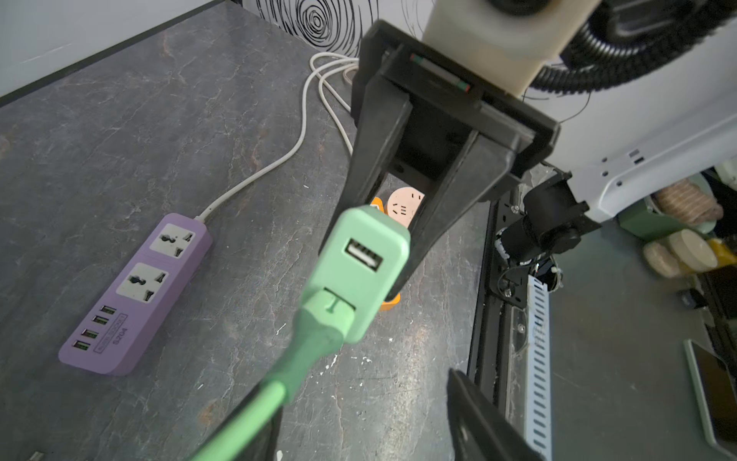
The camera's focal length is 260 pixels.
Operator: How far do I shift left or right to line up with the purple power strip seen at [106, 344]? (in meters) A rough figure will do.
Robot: left by 0.24 metres
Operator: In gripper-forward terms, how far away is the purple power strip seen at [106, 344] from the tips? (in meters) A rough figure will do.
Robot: 0.11 metres
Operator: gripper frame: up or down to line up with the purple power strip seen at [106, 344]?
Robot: down
